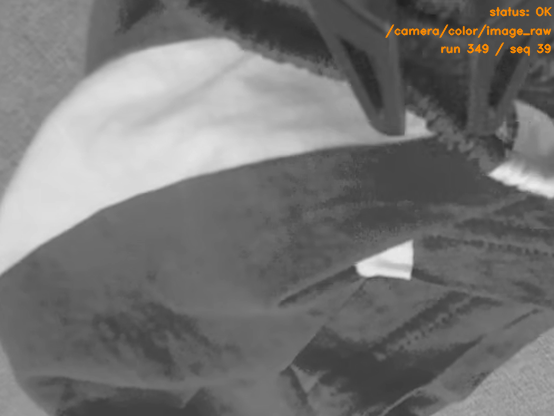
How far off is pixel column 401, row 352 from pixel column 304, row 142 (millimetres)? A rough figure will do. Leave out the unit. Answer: 70
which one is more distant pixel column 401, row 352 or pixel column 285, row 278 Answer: pixel column 401, row 352
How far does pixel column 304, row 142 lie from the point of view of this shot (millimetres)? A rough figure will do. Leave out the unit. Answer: 116
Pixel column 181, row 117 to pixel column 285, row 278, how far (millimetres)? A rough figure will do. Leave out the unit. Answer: 41
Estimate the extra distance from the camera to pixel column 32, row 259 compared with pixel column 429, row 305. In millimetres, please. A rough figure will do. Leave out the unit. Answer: 23
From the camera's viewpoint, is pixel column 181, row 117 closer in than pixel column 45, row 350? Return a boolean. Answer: true
